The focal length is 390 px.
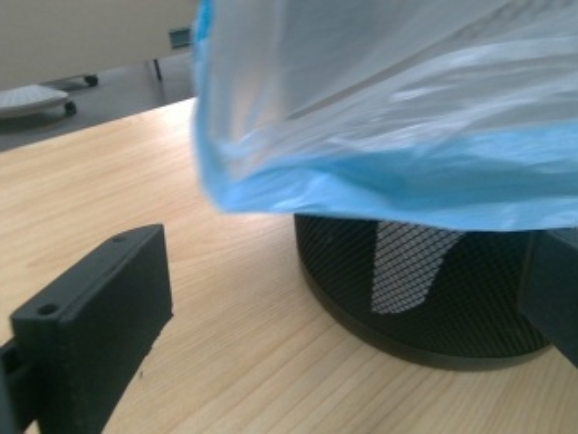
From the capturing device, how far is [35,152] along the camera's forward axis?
1.260ft

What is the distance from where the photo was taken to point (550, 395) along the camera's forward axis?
19.4 centimetres

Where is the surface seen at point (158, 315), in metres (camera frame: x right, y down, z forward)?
(-0.030, 0.022, 0.090)

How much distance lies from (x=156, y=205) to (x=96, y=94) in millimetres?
1947

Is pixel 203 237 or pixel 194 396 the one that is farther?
pixel 203 237

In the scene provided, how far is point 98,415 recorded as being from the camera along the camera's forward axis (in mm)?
68

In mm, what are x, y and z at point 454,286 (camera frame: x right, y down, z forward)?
(74, 31, 172)

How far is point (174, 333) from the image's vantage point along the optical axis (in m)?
0.225

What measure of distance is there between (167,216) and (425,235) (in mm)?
210

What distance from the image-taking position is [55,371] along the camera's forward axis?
62 mm

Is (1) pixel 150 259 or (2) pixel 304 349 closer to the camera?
(1) pixel 150 259

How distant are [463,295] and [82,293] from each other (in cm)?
15.7

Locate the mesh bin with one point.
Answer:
(425,279)

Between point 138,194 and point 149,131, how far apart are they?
116 millimetres

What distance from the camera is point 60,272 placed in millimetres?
263

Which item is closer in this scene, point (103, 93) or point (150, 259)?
point (150, 259)

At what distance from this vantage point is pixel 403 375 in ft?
0.668

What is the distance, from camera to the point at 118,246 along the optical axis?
3.33 inches
